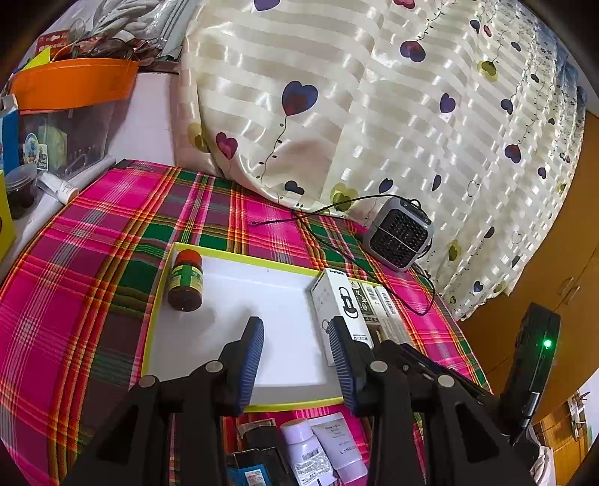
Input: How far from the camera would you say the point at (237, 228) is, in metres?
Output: Approximately 0.328 m.
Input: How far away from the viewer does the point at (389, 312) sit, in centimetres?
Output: Approximately 27.0 cm.
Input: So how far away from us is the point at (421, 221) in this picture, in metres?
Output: Approximately 0.394 m.
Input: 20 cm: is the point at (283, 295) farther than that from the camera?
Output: Yes.
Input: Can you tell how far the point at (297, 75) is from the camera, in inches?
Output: Approximately 11.0 in.
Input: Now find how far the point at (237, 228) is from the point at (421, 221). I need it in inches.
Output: Approximately 13.3 in.
